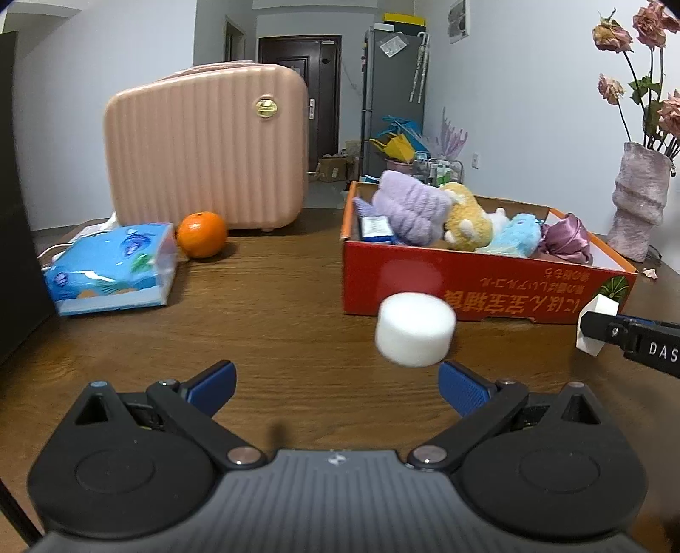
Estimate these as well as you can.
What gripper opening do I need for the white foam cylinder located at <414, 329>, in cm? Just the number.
5.7
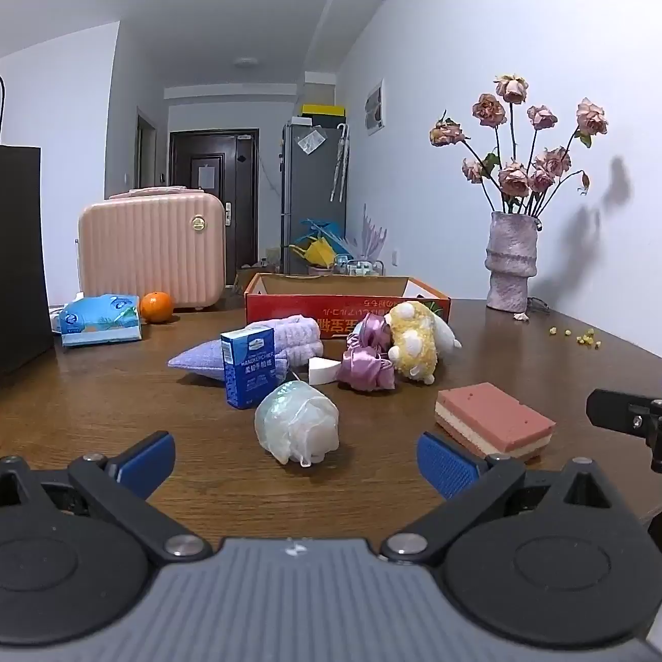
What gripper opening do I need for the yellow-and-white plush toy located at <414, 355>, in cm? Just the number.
5.1
